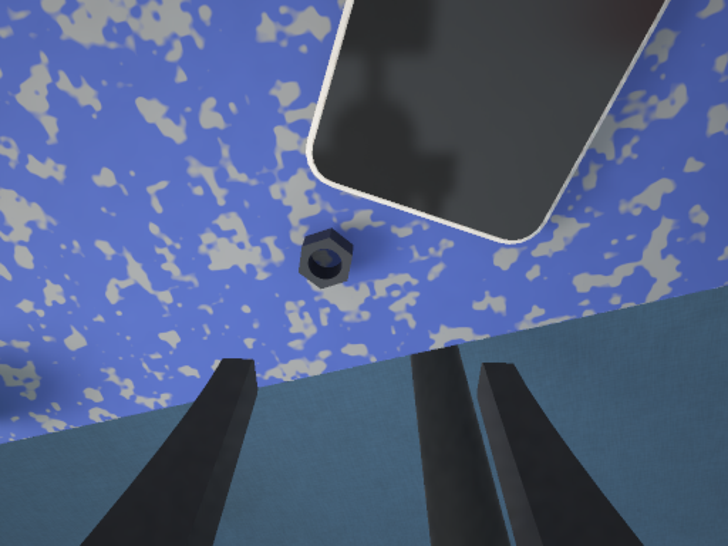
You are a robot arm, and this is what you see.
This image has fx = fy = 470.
true distance point <17, 154> to the nut at pixel <319, 270> (mm): 98
the nut at pixel <319, 270> camera depth (mm): 154
nearest pick (point <303, 410>, point <17, 154>): point <17, 154>
point <694, 404> or point <150, 84> in front: point <150, 84>
point <471, 182>/point <400, 262> closer to camera: point <471, 182>
measured depth of point <586, 258> (mm): 155
Distance (point <150, 84>, point <471, 182>) (mm): 96
